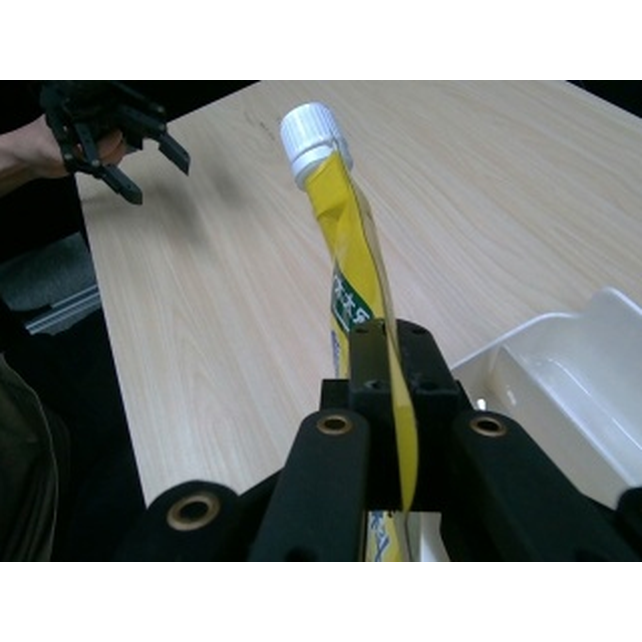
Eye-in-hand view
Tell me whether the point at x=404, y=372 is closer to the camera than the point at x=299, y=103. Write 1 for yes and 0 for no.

1

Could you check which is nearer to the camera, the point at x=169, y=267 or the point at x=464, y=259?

point at x=464, y=259

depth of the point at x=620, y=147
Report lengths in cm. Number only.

43.6

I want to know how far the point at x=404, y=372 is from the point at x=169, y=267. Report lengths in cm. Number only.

44.3

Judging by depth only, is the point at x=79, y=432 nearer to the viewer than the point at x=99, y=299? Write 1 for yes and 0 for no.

1

